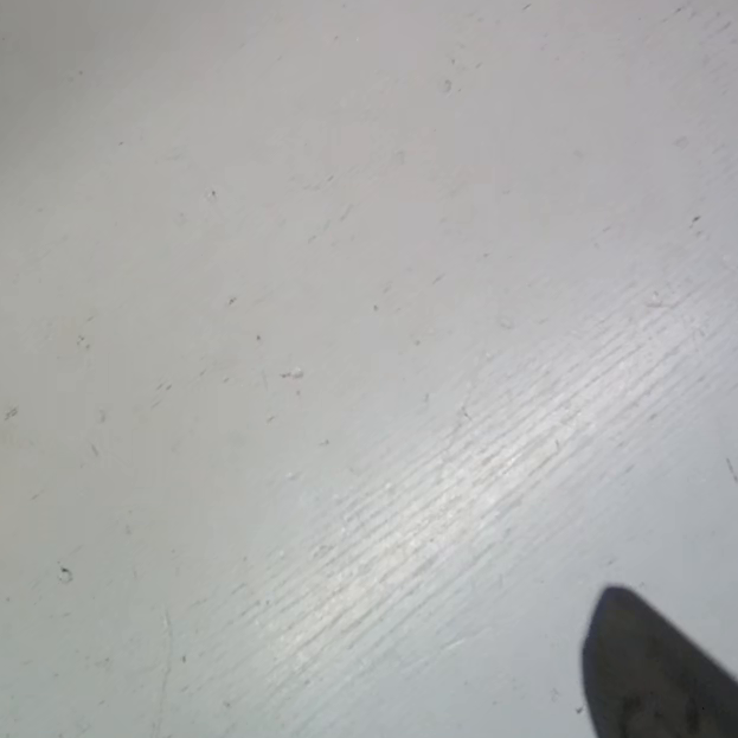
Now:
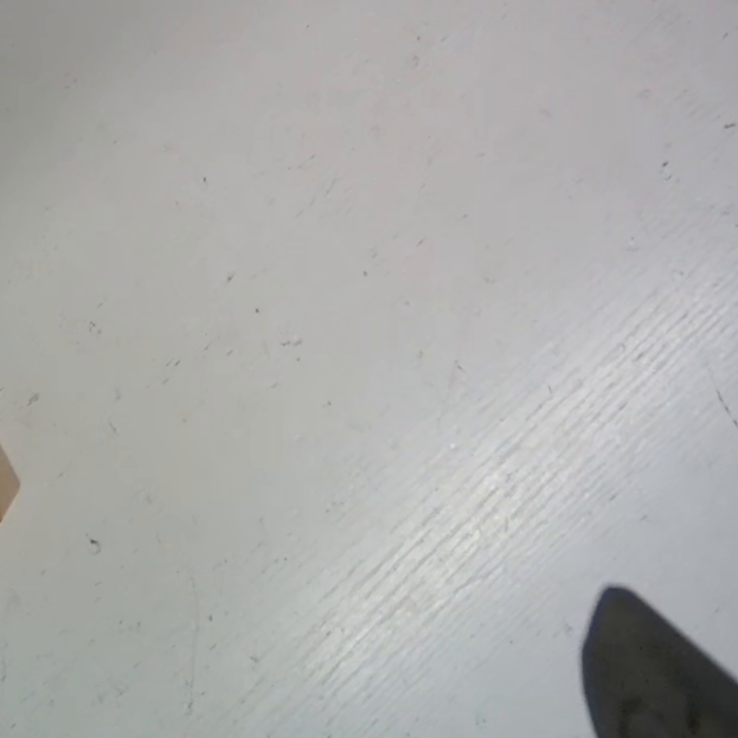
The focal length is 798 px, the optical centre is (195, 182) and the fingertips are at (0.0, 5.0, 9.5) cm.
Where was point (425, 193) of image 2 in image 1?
[445, 227]
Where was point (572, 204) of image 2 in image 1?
[597, 252]
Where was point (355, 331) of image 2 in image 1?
[360, 367]
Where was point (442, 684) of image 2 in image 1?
out of view
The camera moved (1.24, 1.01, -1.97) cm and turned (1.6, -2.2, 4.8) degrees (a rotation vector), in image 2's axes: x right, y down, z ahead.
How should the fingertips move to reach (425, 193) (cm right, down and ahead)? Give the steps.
Match in image 1: (445, 227)
Lens distortion: small
Corrected for the turn = (445, 227) rotated by (-1.6, 2.2, -4.8) degrees = (483, 227)
Disparity in x = 483 - 425 = 58 px
Pixels from centre = 483 - 195 = 288 px
Depth = (focal length · move right - pixels from centre · move ahead) / disparity = (798 · 1.24 - 288 · (-1.97)) / 58 = (989.52 - (-567.36)) / 58 = 1556.88 / 58 = 26.8 cm
Right of the camera = (x - centre x) · depth / focal length = (425 - 195) · 26.8 / 798 = 7.7 cm
Down from the camera = (y - centre y) · depth / focal length = (193 - 182) · 26.8 / 798 = 0.4 cm
From the fingertips = (right, down, depth) - fingertips = (7.7, 0.4, 26.8) - (0.0, 5.0, 9.5) = (7.7, -4.6, 17.3) cm
Between the fingers? no
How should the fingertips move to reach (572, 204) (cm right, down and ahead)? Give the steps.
Match in image 1: (597, 252)
Lens distortion: small
Corrected for the turn = (597, 252) rotated by (-1.6, 2.2, -4.8) degrees = (643, 240)
Disparity in x = 643 - 572 = 71 px
Pixels from centre = 643 - 195 = 448 px
Depth = (focal length · move right - pixels from centre · move ahead) / disparity = (798 · 1.24 - 448 · (-1.97)) / 71 = (989.52 - (-882.56)) / 71 = 1872.08 / 71 = 26.4 cm
Right of the camera = (x - centre x) · depth / focal length = (572 - 195) · 26.4 / 798 = 12.5 cm
Down from the camera = (y - centre y) · depth / focal length = (204 - 182) · 26.4 / 798 = 0.7 cm
From the fingertips = (right, down, depth) - fingertips = (12.5, 0.7, 26.4) - (0.0, 5.0, 9.5) = (12.5, -4.3, 16.9) cm
Between the fingers? no
